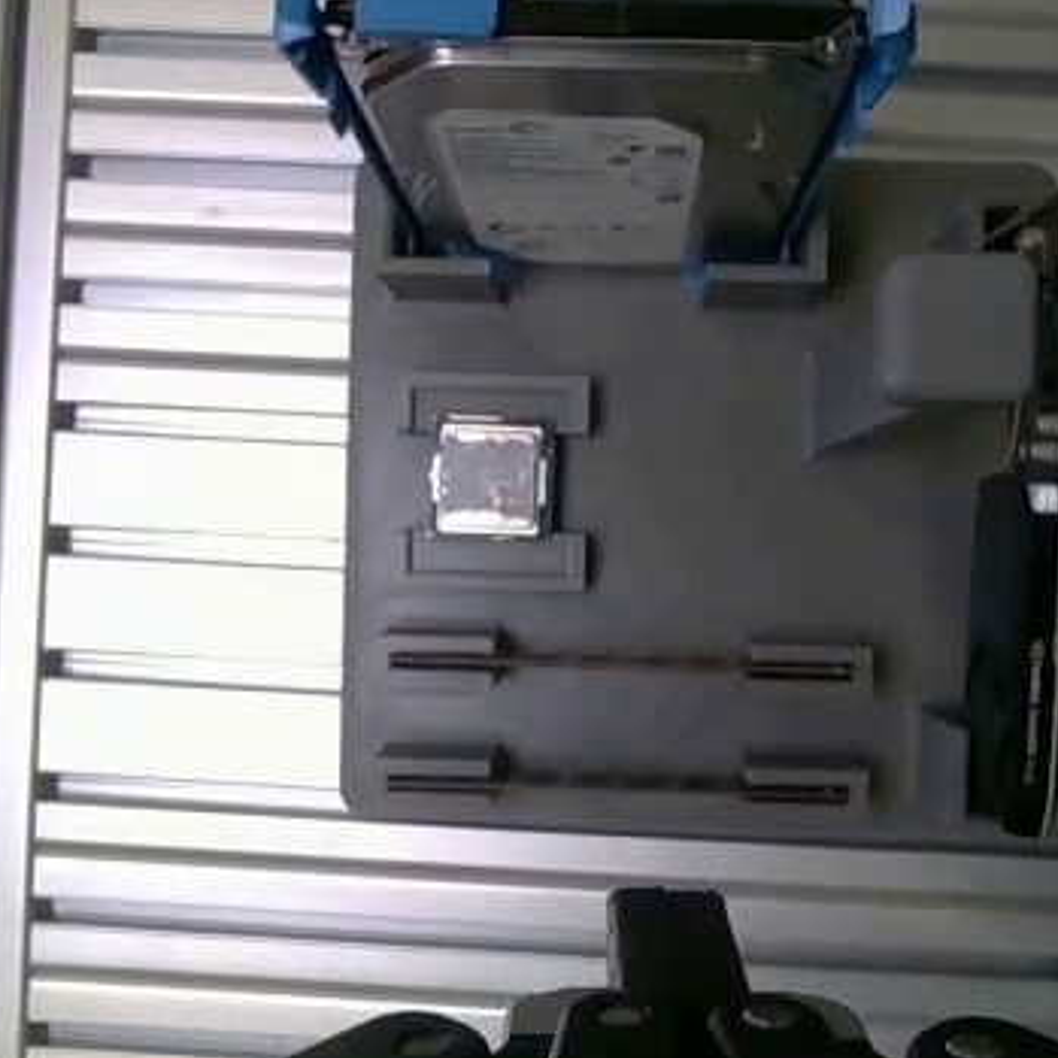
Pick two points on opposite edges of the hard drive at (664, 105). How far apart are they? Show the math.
Real size ~ 11.1 cm
Opposite edges: (319, 93), (864, 113)
Size in the image = sqrt((864 - 319)**2 + (113 - 93)**2) = 545 px
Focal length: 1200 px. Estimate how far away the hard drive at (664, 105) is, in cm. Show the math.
Distance from the camera = focal length * real size / size in the image = 1200 * 11.1 / 545 = 24.4 cm
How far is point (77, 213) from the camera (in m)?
0.377
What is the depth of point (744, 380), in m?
0.366
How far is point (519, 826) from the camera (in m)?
0.376
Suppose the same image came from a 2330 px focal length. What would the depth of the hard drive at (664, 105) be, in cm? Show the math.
Distance from the camera = focal length * real size / size in the image = 2330 * 11.1 / 545 = 47.5 cm
